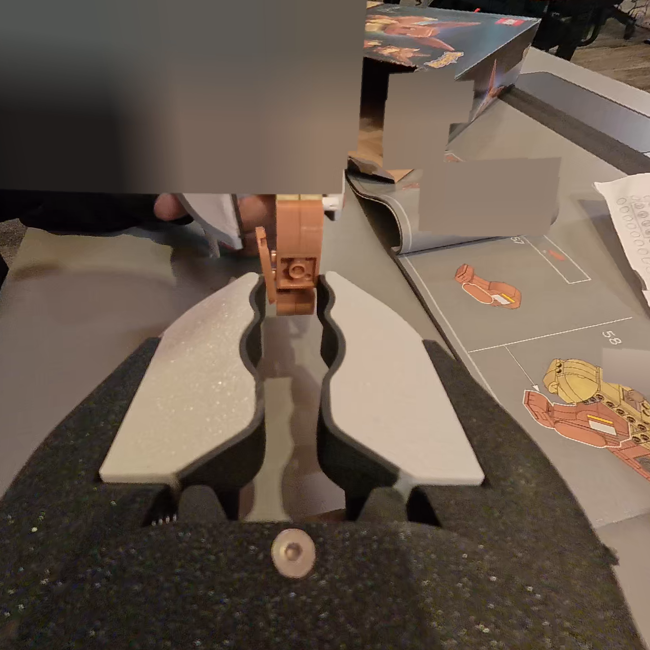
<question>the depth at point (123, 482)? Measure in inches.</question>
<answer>2.4 inches</answer>
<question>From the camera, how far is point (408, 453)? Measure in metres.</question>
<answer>0.071 metres</answer>
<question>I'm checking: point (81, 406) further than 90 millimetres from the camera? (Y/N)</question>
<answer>N</answer>
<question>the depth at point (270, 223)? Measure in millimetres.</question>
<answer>226 millimetres</answer>
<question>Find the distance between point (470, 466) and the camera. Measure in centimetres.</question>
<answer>7.0 centimetres</answer>
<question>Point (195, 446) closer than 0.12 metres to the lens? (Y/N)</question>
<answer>Y</answer>
